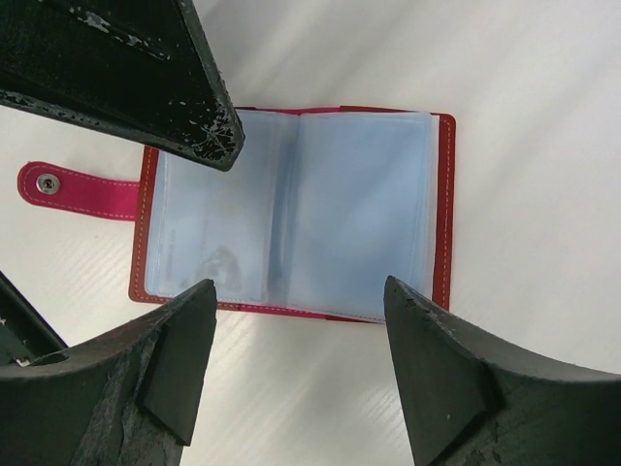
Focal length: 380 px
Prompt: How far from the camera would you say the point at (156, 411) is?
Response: 8.7 cm

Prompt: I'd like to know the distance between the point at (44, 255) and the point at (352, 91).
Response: 18.7 cm

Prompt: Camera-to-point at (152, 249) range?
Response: 19.0 cm

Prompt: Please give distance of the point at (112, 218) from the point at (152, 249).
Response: 3.3 cm

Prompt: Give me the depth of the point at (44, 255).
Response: 20.4 cm

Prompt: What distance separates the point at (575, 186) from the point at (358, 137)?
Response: 10.8 cm

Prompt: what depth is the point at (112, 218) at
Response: 20.2 cm

